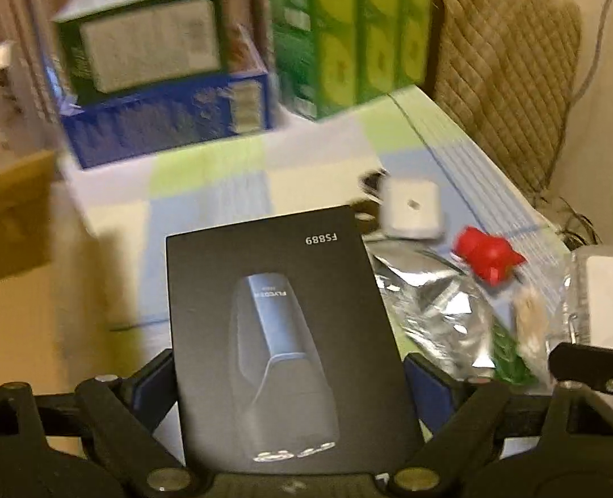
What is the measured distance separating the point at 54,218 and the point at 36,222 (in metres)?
0.136

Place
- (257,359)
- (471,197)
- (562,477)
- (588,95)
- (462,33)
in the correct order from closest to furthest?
(562,477) → (257,359) → (471,197) → (462,33) → (588,95)

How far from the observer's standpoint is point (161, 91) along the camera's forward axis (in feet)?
1.580

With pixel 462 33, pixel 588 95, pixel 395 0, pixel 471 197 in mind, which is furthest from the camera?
pixel 588 95

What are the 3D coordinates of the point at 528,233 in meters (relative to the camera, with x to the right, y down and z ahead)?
(0.254, -0.018, 0.438)

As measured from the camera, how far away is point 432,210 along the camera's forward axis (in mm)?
413

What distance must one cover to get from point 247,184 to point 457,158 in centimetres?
27.8

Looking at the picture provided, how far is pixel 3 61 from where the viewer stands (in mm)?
400

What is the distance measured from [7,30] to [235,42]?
117.3cm

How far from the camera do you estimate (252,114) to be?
545mm

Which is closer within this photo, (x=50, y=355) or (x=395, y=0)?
(x=50, y=355)

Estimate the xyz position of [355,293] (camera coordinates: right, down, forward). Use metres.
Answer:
(0.016, 0.015, 0.140)

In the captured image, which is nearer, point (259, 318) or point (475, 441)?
point (475, 441)

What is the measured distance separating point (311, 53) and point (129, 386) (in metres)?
0.505

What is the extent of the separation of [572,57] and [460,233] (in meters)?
0.707

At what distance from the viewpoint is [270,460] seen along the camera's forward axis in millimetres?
114

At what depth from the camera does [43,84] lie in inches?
49.25

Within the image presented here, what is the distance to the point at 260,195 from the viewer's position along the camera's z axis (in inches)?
18.94

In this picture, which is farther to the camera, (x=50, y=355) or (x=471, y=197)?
(x=471, y=197)

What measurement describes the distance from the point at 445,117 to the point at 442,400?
0.584m

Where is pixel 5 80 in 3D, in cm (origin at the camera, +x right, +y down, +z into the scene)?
(-38.2, -21.8, 40.9)

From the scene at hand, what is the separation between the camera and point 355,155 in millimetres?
532

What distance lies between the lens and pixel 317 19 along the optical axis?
481 mm
